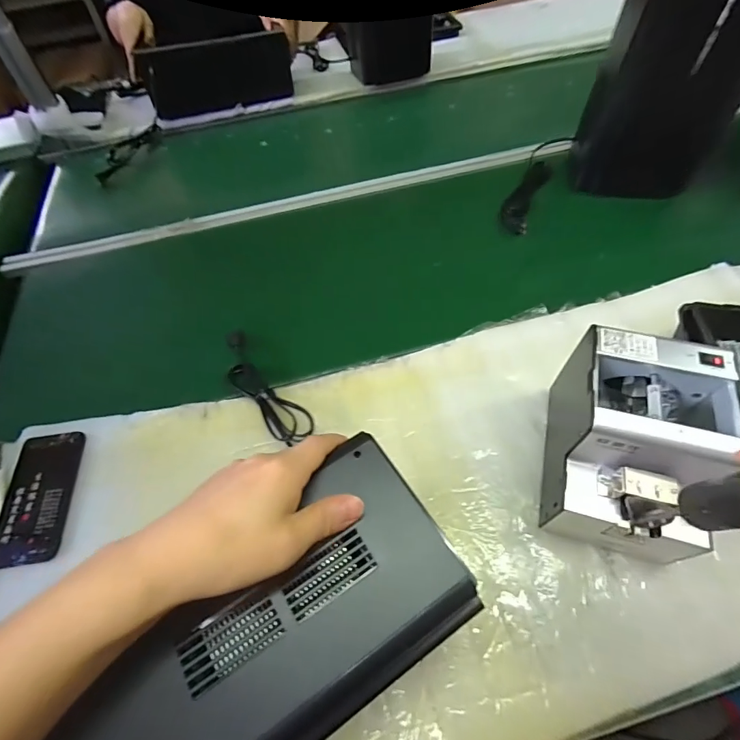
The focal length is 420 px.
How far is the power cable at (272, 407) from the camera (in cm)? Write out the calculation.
Edge pixels: (226, 338), (307, 436)
True size: about 17.4 cm
Apparent size = sqrt((307 - 226)^2 + (436 - 338)^2) = 127 px
Distance from the camera = focal length * true size / apparent size = 420 * 17.4 / 127 = 57.5 cm
